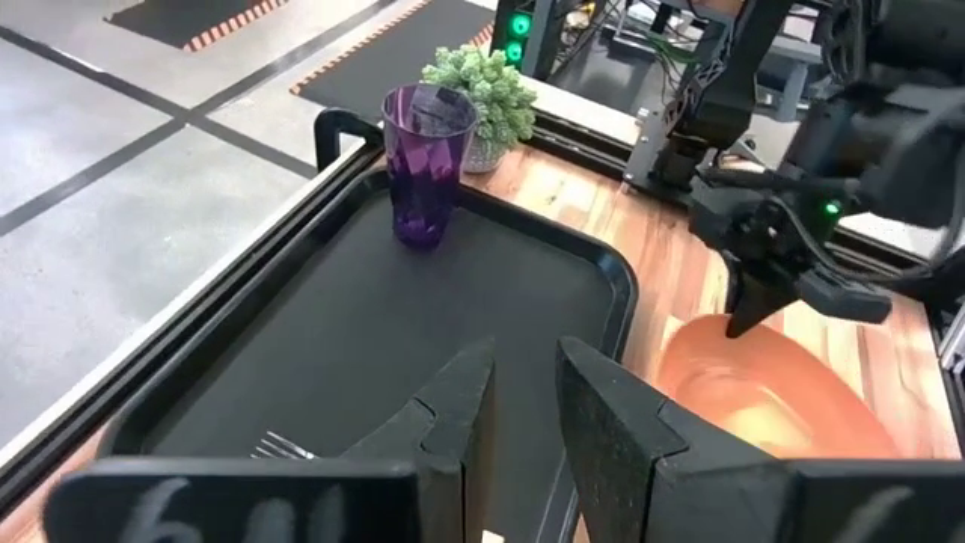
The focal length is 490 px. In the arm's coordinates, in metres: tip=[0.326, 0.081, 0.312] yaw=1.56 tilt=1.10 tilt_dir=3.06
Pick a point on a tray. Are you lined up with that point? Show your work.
Tray: pixel (359, 309)
Spot straight below the gripper: below the picture
Error right in the picture ≈ -0.096 m
Error up in the picture ≈ 0.249 m
Picture right, in the arm's axes = (cos(yaw), sin(yaw)) = (cos(1.56), sin(1.56)) = (0.011, 1.000)
Picture up, in the arm's axes = (-sin(yaw), cos(yaw)) = (-1.000, 0.011)
Move = error right · picture right + error up · picture up = -0.096 · (0.011, 1.000) + 0.249 · (-1.000, 0.011) = (-0.250, -0.093) m
New position = tip + move = (0.326, 0.081) + (-0.250, -0.093) = (0.076, -0.012) m
Length of the move = √((-0.250)² + (-0.093)²) = 0.267 m
Lined up (within 0.02 m)? 0.267 ≥ 0.02, so no
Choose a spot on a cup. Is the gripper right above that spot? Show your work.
Cup: pixel (430, 118)
Spot straight below the gripper: below the picture
Error right in the picture ≈ -0.045 m
Error up in the picture ≈ 0.404 m
Picture right, in the arm's axes = (cos(yaw), sin(yaw)) = (cos(1.56), sin(1.56)) = (0.011, 1.000)
Picture up, in the arm's axes = (-sin(yaw), cos(yaw)) = (-1.000, 0.011)
Move = error right · picture right + error up · picture up = -0.045 · (0.011, 1.000) + 0.404 · (-1.000, 0.011) = (-0.404, -0.041) m
New position = tip + move = (0.326, 0.081) + (-0.404, -0.041) = (-0.078, 0.040) m
Length of the move = √((-0.404)² + (-0.041)²) = 0.406 m
Lined up (within 0.02 m)? 0.406 ≥ 0.02, so no
